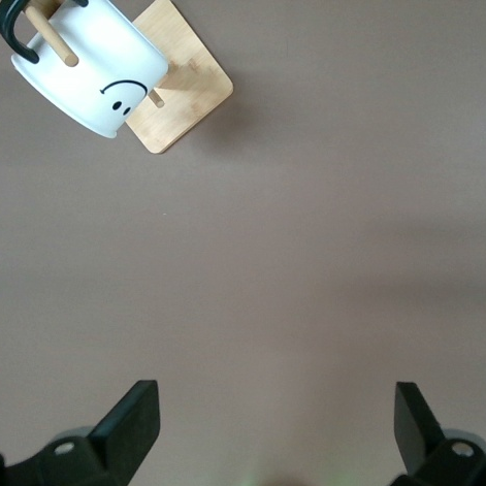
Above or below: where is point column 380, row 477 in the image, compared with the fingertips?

Point column 380, row 477 appears below the fingertips in the image.

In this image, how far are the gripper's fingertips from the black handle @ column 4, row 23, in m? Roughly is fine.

About 0.32 m from the black handle @ column 4, row 23.

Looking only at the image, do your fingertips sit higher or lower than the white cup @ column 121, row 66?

The fingertips are lower in the image.

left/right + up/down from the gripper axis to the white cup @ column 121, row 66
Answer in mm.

Go 138 mm left and 199 mm up.

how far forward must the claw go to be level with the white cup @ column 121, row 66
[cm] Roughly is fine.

18 cm ahead.

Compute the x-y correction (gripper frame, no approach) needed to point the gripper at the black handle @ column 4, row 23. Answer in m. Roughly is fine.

It's 0.20 m left and 0.21 m up.

